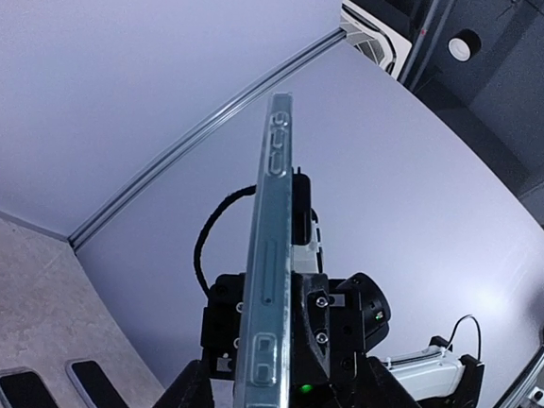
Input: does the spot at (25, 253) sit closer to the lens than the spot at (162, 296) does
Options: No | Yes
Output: Yes
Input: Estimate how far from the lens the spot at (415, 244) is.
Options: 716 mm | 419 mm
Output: 716 mm
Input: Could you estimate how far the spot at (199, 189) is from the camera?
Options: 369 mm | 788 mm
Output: 788 mm
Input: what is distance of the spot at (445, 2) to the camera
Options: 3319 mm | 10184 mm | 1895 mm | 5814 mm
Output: 1895 mm
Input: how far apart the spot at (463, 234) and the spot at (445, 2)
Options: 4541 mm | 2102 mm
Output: 2102 mm
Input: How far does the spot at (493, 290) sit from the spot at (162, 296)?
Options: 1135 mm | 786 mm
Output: 786 mm
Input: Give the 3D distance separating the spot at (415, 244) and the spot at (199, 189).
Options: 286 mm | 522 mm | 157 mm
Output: 522 mm
